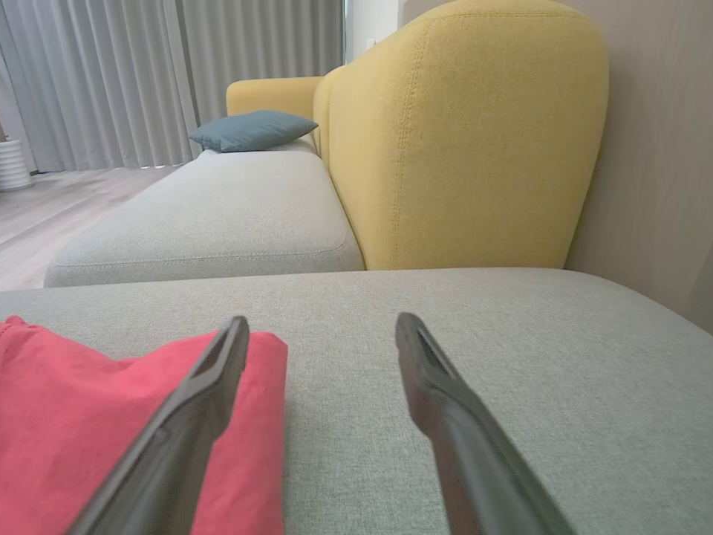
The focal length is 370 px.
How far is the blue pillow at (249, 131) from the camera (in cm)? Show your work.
Physical span ≈ 54.6 cm
Endpoints: (196, 142), (310, 120)
Span in pixels = √((310 - 196)² + (142 - 120)²) = 116 px
Distance from the camera = focal length × physical span / span in pixels = 370 × 54.6 / 116 = 174.2 cm
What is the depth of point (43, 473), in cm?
16.2
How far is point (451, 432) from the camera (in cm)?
7.3
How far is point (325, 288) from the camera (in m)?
0.397
